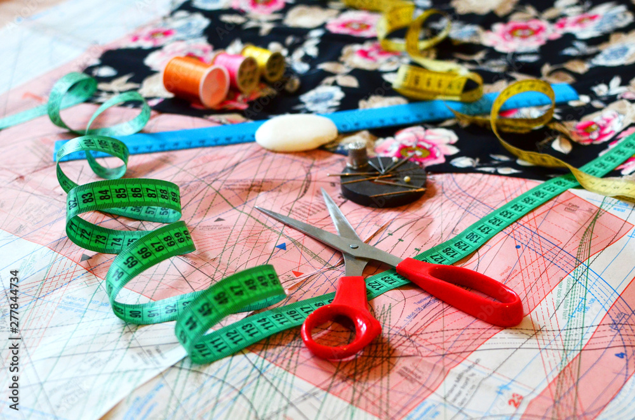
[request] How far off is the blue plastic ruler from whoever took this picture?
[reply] 61.9 cm
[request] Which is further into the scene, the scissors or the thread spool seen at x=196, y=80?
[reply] the thread spool
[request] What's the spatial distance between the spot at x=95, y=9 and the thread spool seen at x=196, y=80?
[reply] 27.7 cm
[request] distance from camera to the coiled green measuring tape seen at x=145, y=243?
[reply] 44.9 cm
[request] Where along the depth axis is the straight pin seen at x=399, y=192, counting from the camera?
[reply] 51.6 cm
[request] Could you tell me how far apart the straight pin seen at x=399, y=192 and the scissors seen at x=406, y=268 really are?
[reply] 8.2 cm
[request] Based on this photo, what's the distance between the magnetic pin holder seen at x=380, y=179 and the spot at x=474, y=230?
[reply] 7.8 cm
